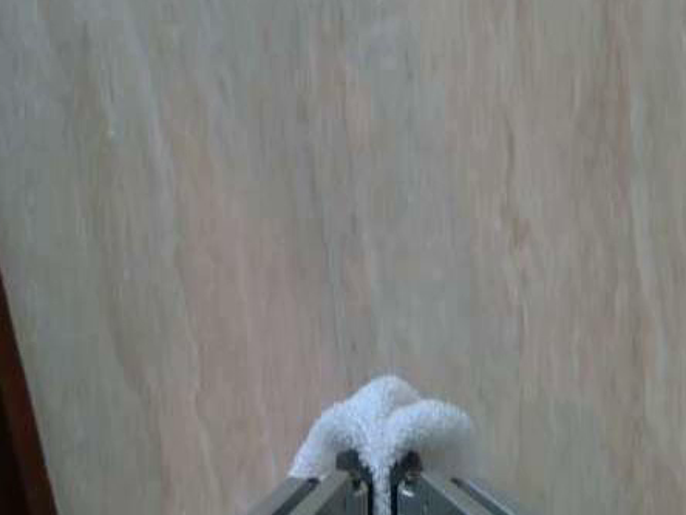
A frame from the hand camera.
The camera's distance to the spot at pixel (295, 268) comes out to 339 mm.
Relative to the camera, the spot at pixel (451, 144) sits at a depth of 322 mm.
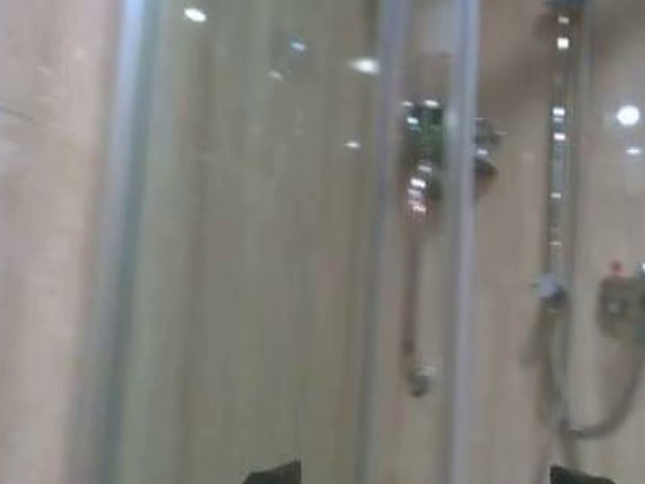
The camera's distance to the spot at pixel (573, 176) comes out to 1143 mm.
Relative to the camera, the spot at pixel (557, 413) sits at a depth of 1078 mm.
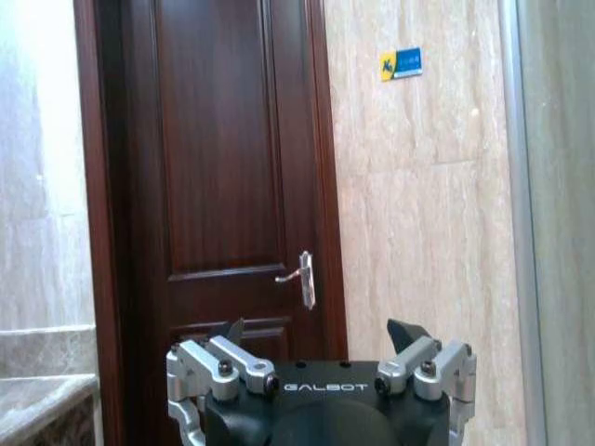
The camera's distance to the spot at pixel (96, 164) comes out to 985 mm.
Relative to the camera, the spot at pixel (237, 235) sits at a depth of 1046 mm.
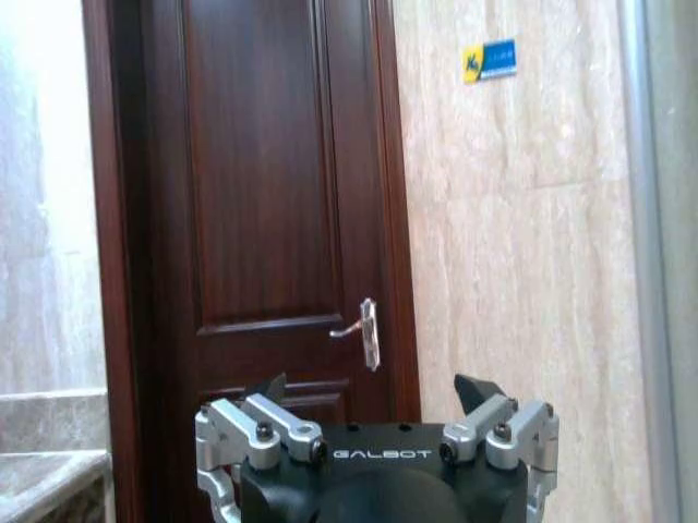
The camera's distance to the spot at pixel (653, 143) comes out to 745 mm.
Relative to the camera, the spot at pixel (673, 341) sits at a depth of 728 mm.
